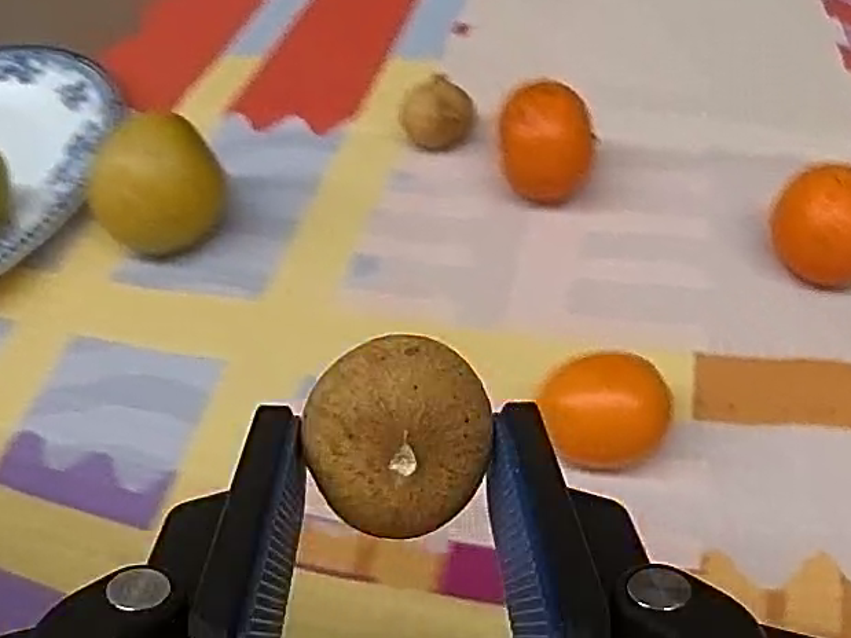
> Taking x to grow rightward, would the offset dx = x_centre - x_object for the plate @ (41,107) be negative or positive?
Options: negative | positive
positive
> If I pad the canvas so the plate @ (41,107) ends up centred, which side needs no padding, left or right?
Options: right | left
right
